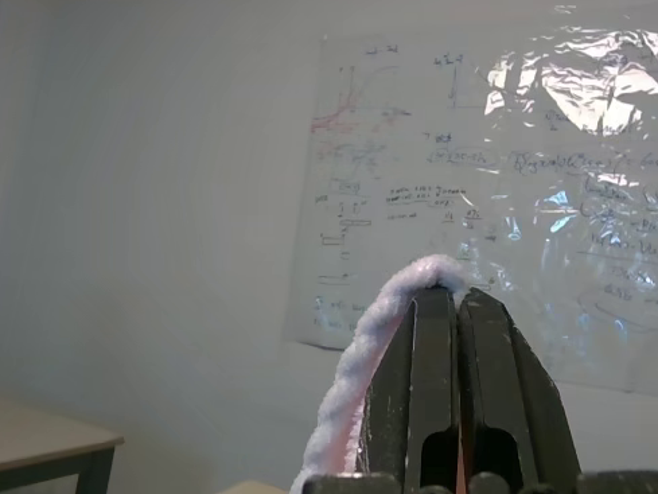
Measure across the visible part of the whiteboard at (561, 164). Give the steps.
Real size ≈ 82.0 cm
Opposite edges: (561, 7), (561, 380)
Apparent size = 380 - 7 = 373 px
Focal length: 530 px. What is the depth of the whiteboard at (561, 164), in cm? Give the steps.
Distance from the camera = focal length · real size / apparent size = 530 · 82.0 / 373 = 116.5 cm
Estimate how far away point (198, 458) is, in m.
1.485
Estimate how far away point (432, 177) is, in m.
1.273
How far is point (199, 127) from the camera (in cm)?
160.3
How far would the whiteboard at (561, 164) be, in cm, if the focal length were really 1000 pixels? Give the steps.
Distance from the camera = focal length · real size / apparent size = 1000 · 82.0 / 373 = 219.8 cm
